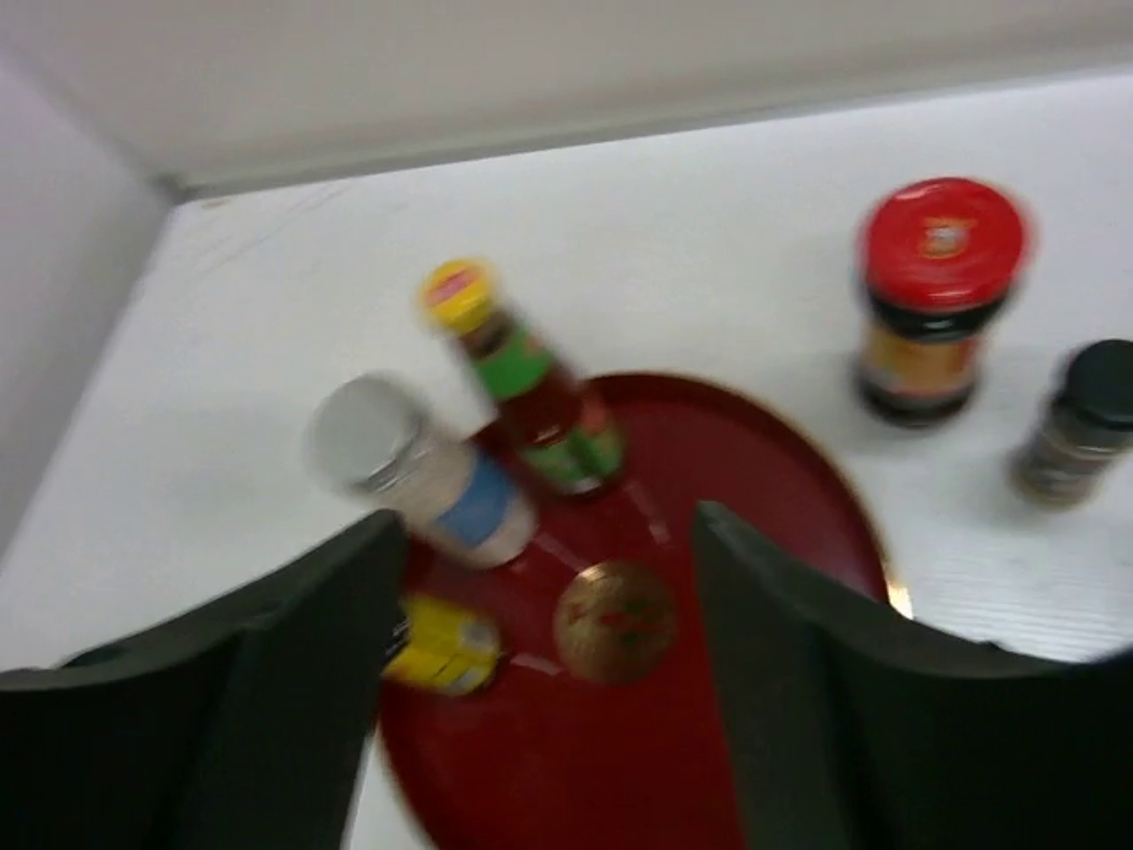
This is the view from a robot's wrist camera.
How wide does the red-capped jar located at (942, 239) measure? 0.054m.
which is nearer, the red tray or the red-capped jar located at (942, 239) The red-capped jar.
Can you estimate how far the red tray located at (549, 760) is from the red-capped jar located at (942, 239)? 0.323m.
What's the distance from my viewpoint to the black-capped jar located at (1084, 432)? 0.280m.
